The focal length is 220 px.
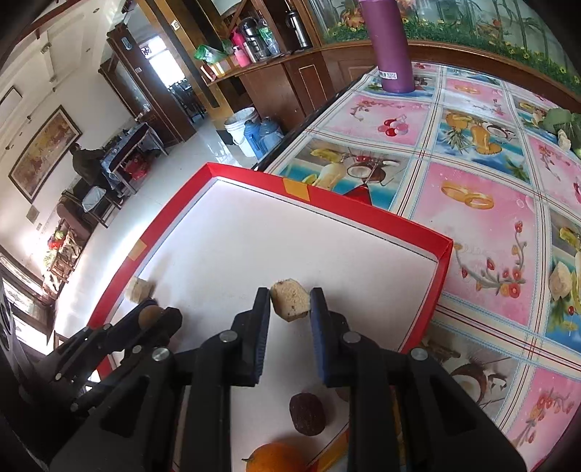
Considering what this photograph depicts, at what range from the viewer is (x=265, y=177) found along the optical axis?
193mm

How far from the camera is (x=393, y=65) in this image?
0.247 meters

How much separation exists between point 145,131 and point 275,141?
8.598 feet

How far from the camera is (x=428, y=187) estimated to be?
0.167 metres

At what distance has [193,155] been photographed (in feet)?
8.110

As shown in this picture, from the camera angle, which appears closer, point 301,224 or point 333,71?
point 301,224

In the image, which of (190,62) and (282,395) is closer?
(282,395)

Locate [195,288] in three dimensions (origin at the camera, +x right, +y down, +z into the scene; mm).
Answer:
(-80, 42, 180)

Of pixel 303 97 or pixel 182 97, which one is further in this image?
pixel 182 97

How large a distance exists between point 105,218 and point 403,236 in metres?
4.033

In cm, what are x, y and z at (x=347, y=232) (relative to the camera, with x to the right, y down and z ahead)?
(4.4, -0.5, 16.3)

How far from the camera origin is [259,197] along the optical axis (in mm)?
216

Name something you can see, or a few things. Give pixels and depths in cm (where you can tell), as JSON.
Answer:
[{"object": "orange", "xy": [277, 458]}, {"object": "beige chunk", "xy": [561, 281]}, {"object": "dark date", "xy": [307, 414], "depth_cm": 9.4}, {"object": "tray", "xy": [327, 203], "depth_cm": 16.6}]

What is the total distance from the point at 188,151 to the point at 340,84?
7.572 feet

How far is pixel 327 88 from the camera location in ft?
3.763

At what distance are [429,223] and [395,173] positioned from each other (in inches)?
2.52

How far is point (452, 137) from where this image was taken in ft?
0.616

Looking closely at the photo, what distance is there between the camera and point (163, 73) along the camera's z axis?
2.725 meters
